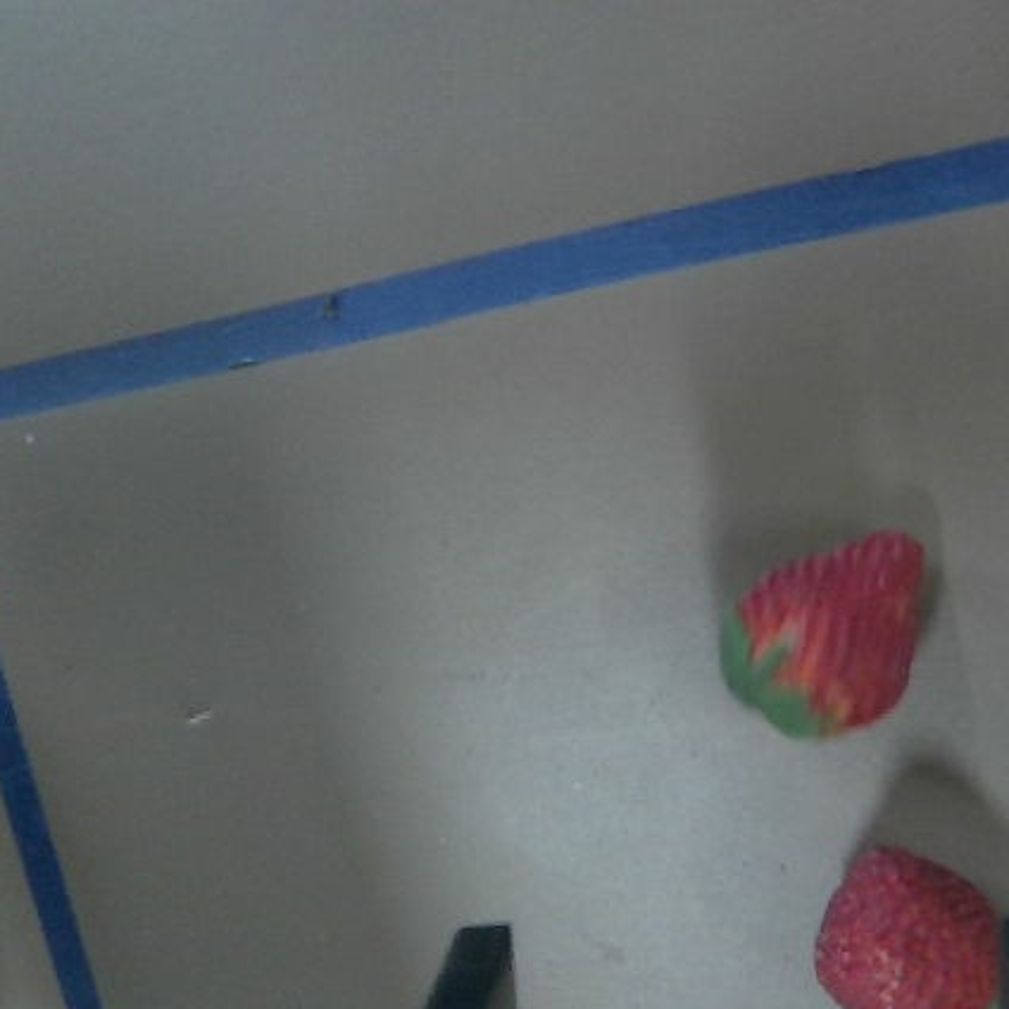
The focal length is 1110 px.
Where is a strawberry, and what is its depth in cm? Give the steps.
Position in the image: (817, 643)
Edges: (726, 679), (917, 612)
Size in pixels = √((917 − 726)² + (679 − 612)²) = 202 px
Physical size ≈ 3.6 cm
Distance = focal length × physical size ÷ size in pixels = 1110 × 3.6 ÷ 202 = 19.8 cm
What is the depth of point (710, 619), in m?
0.21
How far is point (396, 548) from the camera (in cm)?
21.5
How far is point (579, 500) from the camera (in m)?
0.21
